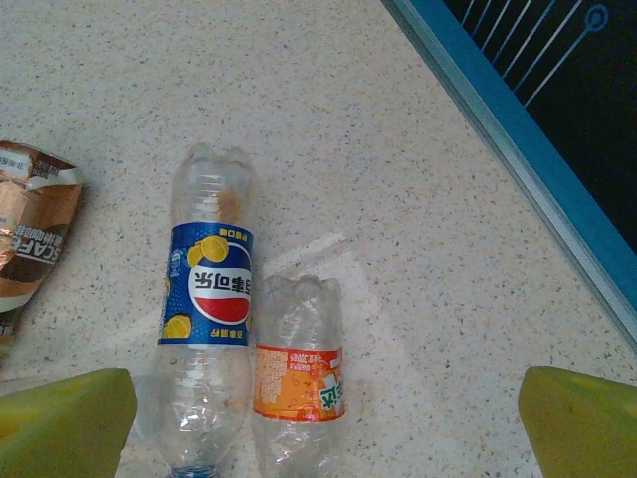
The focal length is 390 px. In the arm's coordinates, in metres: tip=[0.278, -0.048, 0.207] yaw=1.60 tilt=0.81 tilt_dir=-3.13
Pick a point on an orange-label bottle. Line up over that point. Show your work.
Orange-label bottle: pixel (300, 382)
Going straight down, the gripper lands at: (320, 387)
Gap right in the picture ≈ -0.012 m
Gap up in the picture ≈ 0.002 m
Picture right, in the arm's axes = (cos(yaw), sin(yaw)) = (cos(1.60), sin(1.60)) = (-0.029, 1.000)
Picture up, in the arm's axes = (-sin(yaw), cos(yaw)) = (-1.000, -0.029)
Move = gap right × picture right + gap up × picture up = -0.012 × (-0.029, 1.000) + 0.002 × (-1.000, -0.029) = (-0.002, -0.012) m
Goal = tip + move = (0.278, -0.048) + (-0.002, -0.012) = (0.276, -0.060) m
Distance to move = √((-0.002)² + (-0.012)²) = 0.012 m
Lined up to begin with (within 0.02 m)? 0.012 < 0.02, so yes
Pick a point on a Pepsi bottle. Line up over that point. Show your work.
Pepsi bottle: pixel (210, 300)
Going straight down, the gripper lands at: (320, 387)
Gap right in the picture ≈ -0.068 m
Gap up in the picture ≈ 0.050 m
Picture right, in the arm's axes = (cos(yaw), sin(yaw)) = (cos(1.60), sin(1.60)) = (-0.029, 1.000)
Picture up, in the arm's axes = (-sin(yaw), cos(yaw)) = (-1.000, -0.029)
Move = gap right × picture right + gap up × picture up = -0.068 × (-0.029, 1.000) + 0.050 × (-1.000, -0.029) = (-0.048, -0.069) m
Goal = tip + move = (0.278, -0.048) + (-0.048, -0.069) = (0.230, -0.117) m
Distance to move = √((-0.048)² + (-0.069)²) = 0.084 m
Lined up to begin with (within 0.02 m)? 0.084 ≥ 0.02, so no
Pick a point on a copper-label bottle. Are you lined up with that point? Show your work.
Copper-label bottle: pixel (30, 240)
Going straight down, the gripper lands at: (320, 387)
Gap right in the picture ≈ -0.199 m
Gap up in the picture ≈ 0.095 m
Picture right, in the arm's axes = (cos(yaw), sin(yaw)) = (cos(1.60), sin(1.60)) = (-0.029, 1.000)
Picture up, in the arm's axes = (-sin(yaw), cos(yaw)) = (-1.000, -0.029)
Move = gap right × picture right + gap up × picture up = -0.199 × (-0.029, 1.000) + 0.095 × (-1.000, -0.029) = (-0.089, -0.202) m
Goal = tip + move = (0.278, -0.048) + (-0.089, -0.202) = (0.189, -0.250) m
Distance to move = √((-0.089)² + (-0.202)²) = 0.221 m
Lined up (within 0.02 m)? 0.221 ≥ 0.02, so no
